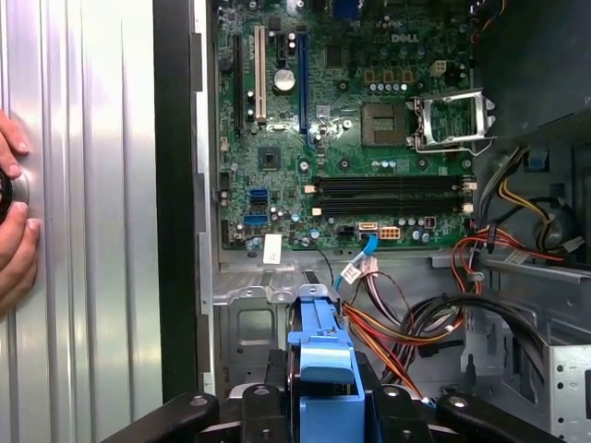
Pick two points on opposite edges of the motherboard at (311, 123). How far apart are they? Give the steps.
Actual size ≈ 19.6 cm
Endpoints: (217, 124), (423, 123)
Size in pixels = √((423 - 217)² + (124 - 123)²) = 206 px
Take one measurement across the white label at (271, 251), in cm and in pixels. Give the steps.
Actual size ≈ 2.5 cm
Endpoints: (271, 263), (273, 233)
Size in pixels = √((273 - 271)² + (263 - 233)²) = 30 px
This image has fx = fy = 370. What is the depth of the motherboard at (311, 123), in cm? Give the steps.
Distance from the camera = focal length × actual size / size in pixels = 370 × 19.6 / 206 = 35.2 cm
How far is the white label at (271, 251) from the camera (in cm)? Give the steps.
Distance from the camera = focal length × actual size / size in pixels = 370 × 2.5 / 30 = 30.8 cm
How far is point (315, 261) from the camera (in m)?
0.35
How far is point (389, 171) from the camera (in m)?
0.35
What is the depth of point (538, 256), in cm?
31.1
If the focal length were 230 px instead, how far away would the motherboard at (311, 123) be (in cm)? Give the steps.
Distance from the camera = focal length × actual size / size in pixels = 230 × 19.6 / 206 = 21.9 cm
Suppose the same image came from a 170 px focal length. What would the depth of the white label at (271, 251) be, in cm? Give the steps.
Distance from the camera = focal length × actual size / size in pixels = 170 × 2.5 / 30 = 14.2 cm
